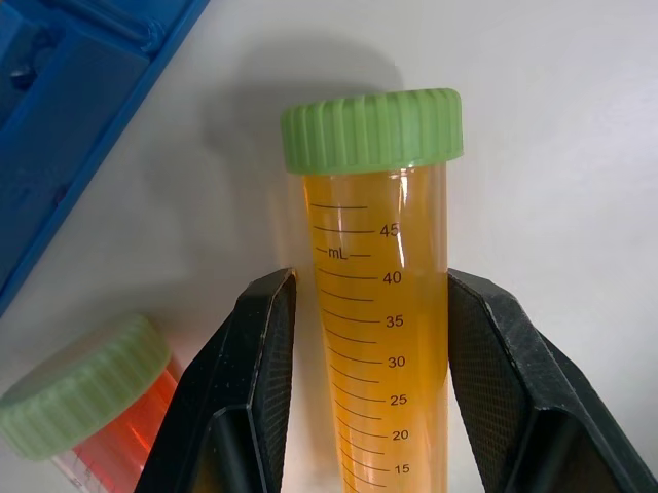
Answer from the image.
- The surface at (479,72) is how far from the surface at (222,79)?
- 5.9 cm
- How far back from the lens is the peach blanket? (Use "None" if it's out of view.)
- None
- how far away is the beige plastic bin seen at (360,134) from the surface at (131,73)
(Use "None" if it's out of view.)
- None
